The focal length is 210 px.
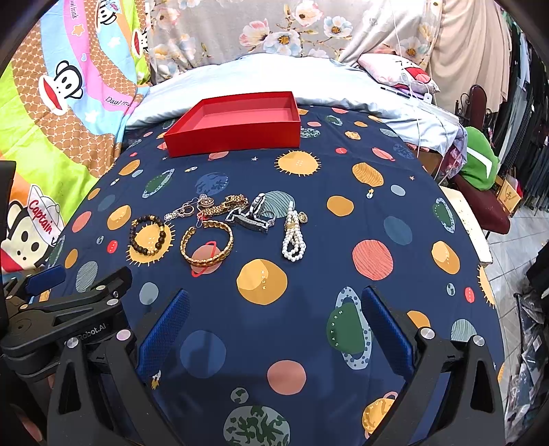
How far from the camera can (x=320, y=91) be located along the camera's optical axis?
1.733 feet

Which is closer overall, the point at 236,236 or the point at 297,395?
the point at 297,395

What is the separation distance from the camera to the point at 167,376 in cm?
13.4

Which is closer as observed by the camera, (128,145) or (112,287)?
(112,287)

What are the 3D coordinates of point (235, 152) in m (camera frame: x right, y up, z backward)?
(-0.069, 0.136, -0.346)

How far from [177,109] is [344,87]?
0.56 m

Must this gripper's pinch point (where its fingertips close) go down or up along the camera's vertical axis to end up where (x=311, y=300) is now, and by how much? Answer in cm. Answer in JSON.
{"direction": "down", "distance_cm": 2.6}

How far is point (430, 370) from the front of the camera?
4.4cm

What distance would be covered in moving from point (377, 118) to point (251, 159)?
0.42 metres

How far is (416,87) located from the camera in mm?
731

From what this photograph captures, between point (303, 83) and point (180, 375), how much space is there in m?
0.82

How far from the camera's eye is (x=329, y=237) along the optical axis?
225mm

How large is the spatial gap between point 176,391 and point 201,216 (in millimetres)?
195

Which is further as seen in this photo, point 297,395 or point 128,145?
point 128,145

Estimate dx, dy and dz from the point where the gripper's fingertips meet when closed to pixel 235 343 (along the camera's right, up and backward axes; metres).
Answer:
(-0.035, -0.057, -0.029)

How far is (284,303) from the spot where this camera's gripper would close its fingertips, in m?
0.06

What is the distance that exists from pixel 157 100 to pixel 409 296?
2.790 feet

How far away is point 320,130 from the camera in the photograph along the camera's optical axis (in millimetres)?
396

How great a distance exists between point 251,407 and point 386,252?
20.0cm

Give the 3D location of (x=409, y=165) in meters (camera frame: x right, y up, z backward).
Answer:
(0.247, 0.122, -0.324)

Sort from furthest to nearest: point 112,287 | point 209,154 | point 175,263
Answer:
point 209,154
point 175,263
point 112,287

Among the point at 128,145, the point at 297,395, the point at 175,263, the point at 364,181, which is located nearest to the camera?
the point at 297,395

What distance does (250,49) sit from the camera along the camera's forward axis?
91.9 cm

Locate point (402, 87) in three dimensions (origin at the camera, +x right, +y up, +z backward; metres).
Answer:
(0.643, 0.730, -0.750)

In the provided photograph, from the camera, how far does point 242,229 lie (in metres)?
0.24

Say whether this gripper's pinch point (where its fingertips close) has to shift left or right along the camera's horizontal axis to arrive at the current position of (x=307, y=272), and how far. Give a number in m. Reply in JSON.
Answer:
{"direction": "right", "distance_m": 0.030}

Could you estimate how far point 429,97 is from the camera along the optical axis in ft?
1.70
